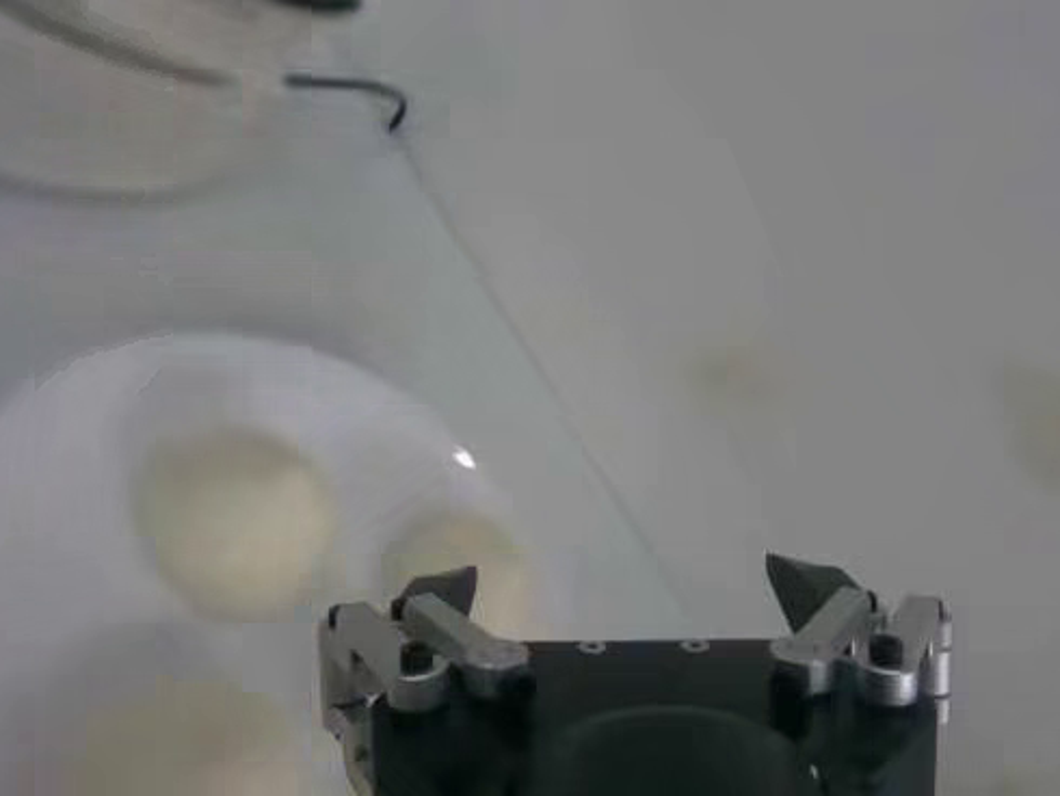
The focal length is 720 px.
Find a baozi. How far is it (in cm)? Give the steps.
Position in the image: (232, 520)
Edges: (148, 463), (312, 572)
Size in the image = √((312 − 148)² + (572 − 463)²) = 197 px
Real size ≈ 8.5 cm
Distance = focal length × real size / size in the image = 720 × 8.5 / 197 = 31.1 cm
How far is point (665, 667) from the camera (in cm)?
15.3
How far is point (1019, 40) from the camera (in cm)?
45.6
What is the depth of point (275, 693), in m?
0.293
